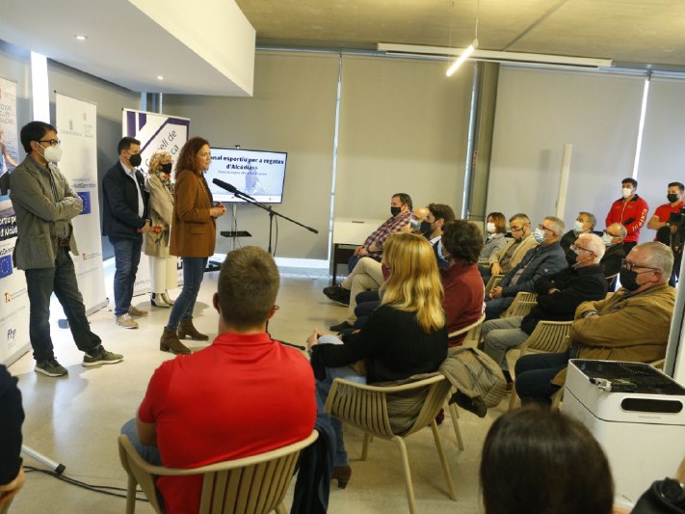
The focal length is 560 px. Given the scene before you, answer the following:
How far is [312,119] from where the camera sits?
8.00 metres

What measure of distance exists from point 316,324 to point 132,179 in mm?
2069

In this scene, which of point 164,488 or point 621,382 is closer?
point 164,488

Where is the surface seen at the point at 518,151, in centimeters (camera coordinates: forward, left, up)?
(823, -257, 153)

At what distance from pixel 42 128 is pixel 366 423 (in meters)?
2.51

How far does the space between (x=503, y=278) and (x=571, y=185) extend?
4.07 metres

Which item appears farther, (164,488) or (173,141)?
(173,141)

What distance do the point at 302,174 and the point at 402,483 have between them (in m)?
5.99

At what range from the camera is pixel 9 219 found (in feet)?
11.7

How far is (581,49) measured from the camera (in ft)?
24.0

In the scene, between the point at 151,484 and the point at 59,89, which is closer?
the point at 151,484

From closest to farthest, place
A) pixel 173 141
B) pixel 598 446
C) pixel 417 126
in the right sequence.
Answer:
pixel 598 446, pixel 173 141, pixel 417 126

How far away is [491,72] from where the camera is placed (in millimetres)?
7829

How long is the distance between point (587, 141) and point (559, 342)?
569cm

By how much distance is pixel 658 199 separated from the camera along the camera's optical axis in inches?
328

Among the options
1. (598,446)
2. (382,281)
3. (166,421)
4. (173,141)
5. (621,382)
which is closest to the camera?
(598,446)

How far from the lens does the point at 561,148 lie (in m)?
8.24

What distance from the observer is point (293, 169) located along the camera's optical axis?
26.6 feet

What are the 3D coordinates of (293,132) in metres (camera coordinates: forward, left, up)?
(8.02, 0.70, 1.77)

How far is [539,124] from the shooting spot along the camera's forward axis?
8.19 meters

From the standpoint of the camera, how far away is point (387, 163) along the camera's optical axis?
8.15m

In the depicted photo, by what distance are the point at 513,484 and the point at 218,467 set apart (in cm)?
83

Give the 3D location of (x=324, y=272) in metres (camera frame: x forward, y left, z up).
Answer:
(8.09, 0.26, -0.22)
